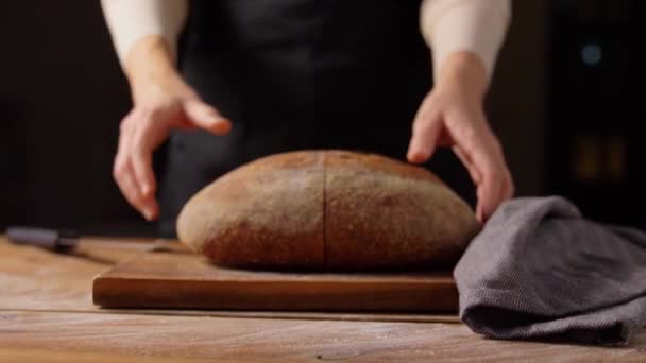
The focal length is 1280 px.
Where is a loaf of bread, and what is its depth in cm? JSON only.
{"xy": [328, 214], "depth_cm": 121.6}
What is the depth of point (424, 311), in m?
1.163
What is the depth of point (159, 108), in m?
1.345
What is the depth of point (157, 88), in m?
1.378
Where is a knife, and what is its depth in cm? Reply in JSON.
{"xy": [75, 240], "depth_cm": 146.9}
